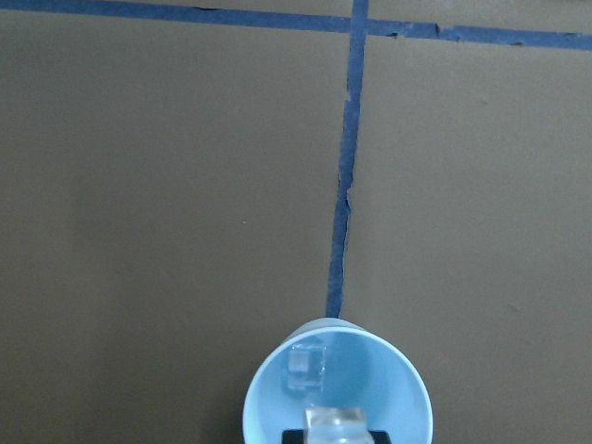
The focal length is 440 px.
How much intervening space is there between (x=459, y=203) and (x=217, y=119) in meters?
0.155

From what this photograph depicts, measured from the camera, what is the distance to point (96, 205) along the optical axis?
10.50 inches

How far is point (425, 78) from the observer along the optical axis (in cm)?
26.4

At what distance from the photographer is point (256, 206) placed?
0.264m

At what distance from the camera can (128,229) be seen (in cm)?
26.6

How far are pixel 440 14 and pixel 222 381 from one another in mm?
258

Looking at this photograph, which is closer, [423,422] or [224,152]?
[423,422]

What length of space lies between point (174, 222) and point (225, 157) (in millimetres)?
50

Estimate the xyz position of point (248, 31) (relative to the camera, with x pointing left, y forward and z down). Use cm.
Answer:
(2.9, 26.8, -11.7)

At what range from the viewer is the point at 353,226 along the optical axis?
0.262 meters

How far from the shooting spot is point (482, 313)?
0.258 m

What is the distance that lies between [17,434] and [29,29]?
24.9 centimetres

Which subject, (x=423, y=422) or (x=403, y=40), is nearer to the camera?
(x=423, y=422)

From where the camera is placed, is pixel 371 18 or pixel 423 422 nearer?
pixel 423 422

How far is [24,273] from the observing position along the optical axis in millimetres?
266

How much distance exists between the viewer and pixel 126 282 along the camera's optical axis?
264 mm

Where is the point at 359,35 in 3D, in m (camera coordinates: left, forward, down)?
(-0.039, 0.266, -0.114)

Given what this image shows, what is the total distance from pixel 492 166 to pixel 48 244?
27.3cm

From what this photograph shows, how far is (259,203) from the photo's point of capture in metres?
0.264

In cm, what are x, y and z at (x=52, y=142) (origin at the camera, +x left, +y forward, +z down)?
(15.0, 26.9, -4.9)

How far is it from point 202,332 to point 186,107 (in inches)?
5.38
